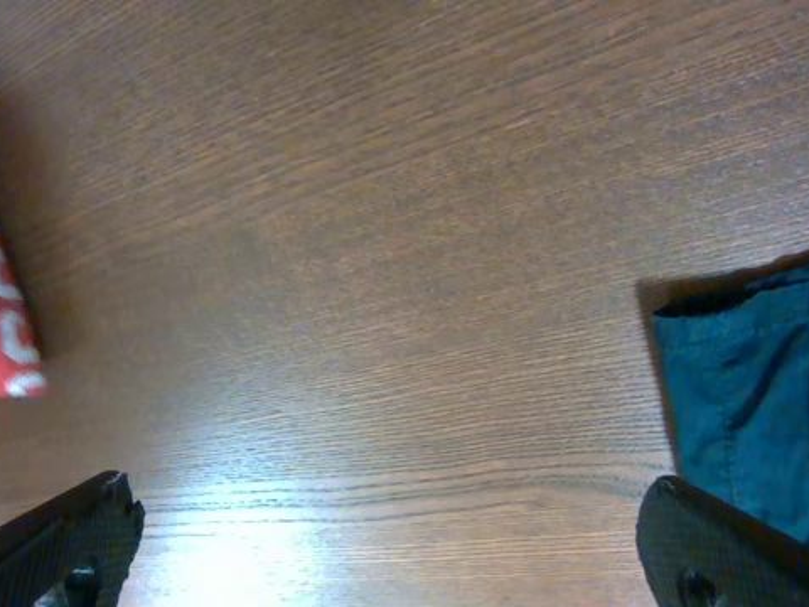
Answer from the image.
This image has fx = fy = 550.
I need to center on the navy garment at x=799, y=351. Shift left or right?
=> It's right for the navy garment at x=799, y=351.
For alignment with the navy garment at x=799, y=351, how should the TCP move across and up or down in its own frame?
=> Move 5.9 in to the right and 1.1 in down.
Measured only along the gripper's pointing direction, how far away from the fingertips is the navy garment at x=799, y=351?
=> Something like 4.0 in.
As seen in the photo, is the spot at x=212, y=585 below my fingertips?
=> Yes.
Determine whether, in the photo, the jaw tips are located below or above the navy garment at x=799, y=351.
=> The jaw tips appear below the navy garment at x=799, y=351 in the photo.
